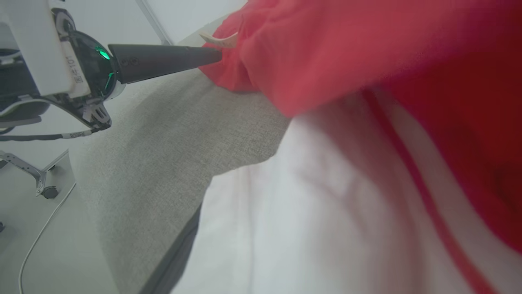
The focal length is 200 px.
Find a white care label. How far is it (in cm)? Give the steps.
Location: (80, 91)
Opposite edges: (69, 42), (79, 96)
Apparent size = √((79 - 69)² + (96 - 42)²) = 55 px
Physical size ≈ 3.1 cm
Depth = focal length × physical size / apparent size = 200 × 3.1 / 55 = 11.3 cm
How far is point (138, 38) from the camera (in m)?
1.14
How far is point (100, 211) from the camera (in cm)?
18.4
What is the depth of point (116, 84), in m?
0.14
